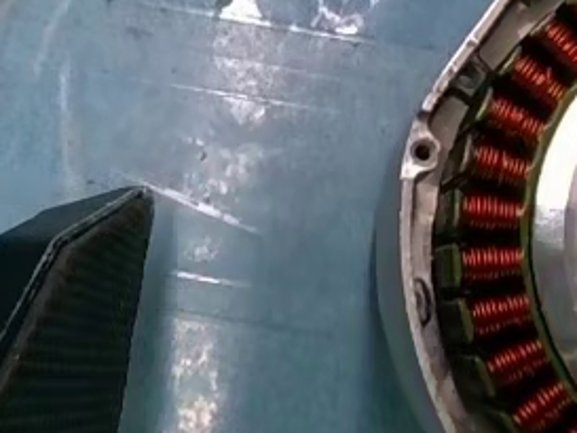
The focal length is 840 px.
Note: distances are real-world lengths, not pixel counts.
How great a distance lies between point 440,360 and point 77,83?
65 mm

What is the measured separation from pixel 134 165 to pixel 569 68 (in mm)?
62

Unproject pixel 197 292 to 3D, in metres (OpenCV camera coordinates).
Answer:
(-0.013, 0.010, 0.120)

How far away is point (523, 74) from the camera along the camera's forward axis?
0.101m

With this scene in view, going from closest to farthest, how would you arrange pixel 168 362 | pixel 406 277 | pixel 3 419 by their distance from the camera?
pixel 3 419
pixel 406 277
pixel 168 362

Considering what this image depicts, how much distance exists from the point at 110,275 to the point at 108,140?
0.037 meters

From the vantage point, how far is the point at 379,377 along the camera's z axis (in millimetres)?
120

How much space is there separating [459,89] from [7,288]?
0.191ft

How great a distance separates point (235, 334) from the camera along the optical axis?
0.119 m

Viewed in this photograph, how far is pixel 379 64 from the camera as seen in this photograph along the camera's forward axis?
0.416 ft

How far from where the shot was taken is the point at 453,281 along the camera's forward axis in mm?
99

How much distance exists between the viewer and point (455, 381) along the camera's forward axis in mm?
99

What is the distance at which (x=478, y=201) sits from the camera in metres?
0.100

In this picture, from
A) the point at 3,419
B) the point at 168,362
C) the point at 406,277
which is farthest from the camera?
the point at 168,362

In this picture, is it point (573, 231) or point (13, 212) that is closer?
point (573, 231)

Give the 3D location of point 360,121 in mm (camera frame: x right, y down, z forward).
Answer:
(11, -14, 126)

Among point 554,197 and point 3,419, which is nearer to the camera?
point 3,419

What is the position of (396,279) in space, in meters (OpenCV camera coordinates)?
(0.013, 0.007, 0.099)

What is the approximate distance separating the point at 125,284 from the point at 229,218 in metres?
0.030

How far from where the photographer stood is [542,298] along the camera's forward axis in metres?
0.098

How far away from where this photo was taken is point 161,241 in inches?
4.75

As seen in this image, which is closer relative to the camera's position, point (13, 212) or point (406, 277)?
point (406, 277)
